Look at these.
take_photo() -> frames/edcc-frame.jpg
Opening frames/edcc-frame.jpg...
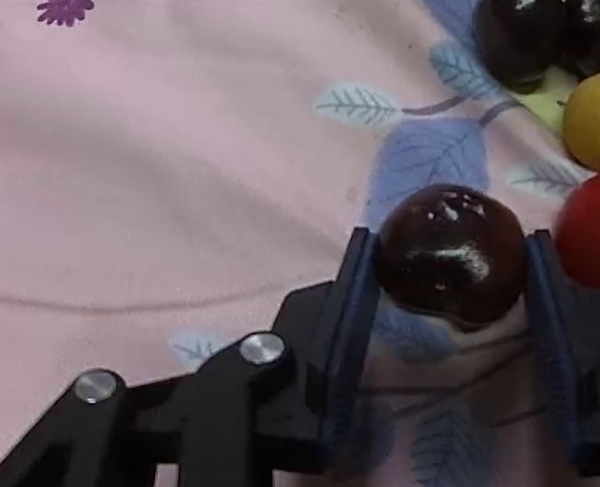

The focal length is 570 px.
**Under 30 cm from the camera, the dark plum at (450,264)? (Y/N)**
Y

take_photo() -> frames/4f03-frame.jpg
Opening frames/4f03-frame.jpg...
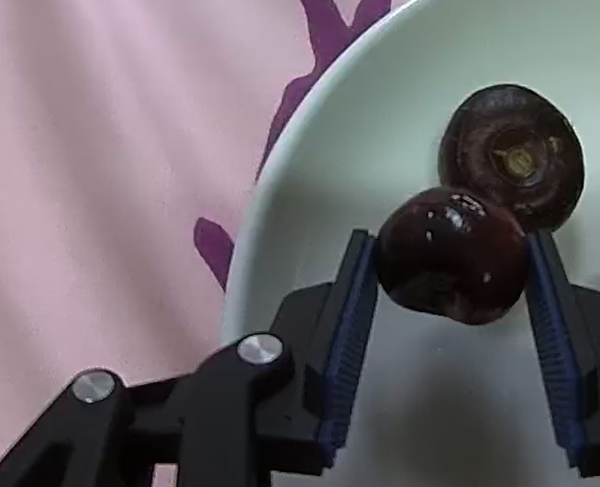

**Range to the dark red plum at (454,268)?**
Roughly 10.9 cm

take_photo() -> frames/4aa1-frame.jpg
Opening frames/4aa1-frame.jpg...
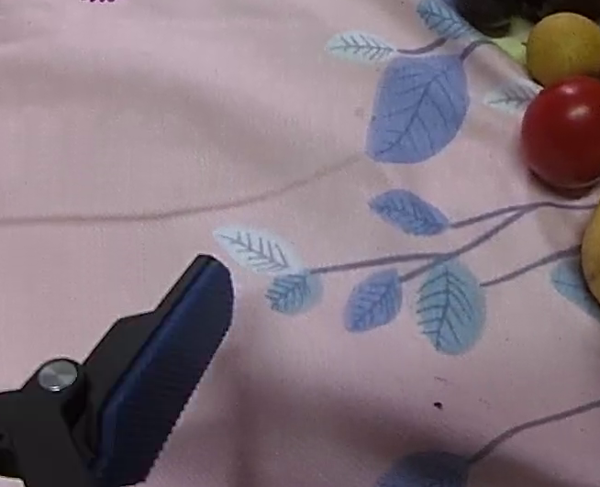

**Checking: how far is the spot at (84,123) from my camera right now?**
Roughly 18.2 cm

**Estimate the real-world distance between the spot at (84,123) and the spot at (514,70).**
Roughly 14.7 cm

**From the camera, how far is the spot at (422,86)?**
Roughly 17.1 cm

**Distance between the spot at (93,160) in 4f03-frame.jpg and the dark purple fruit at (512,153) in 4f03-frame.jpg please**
Roughly 12.8 cm

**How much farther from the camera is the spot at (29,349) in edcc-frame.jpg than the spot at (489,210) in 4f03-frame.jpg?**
2.2 cm

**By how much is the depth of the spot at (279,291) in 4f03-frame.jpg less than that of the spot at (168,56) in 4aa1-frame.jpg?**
5.3 cm

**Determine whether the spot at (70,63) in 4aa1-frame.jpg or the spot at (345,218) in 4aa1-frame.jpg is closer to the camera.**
The spot at (345,218) in 4aa1-frame.jpg

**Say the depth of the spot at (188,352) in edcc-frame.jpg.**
Roughly 13.0 cm

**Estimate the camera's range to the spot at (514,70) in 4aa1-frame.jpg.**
Roughly 16.5 cm

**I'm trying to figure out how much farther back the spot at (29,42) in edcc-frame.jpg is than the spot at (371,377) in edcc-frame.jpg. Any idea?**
Roughly 5.2 cm

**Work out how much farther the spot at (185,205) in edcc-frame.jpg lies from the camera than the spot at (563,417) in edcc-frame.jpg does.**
Roughly 6.7 cm

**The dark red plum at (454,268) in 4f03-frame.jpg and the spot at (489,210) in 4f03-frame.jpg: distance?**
Roughly 1.5 cm

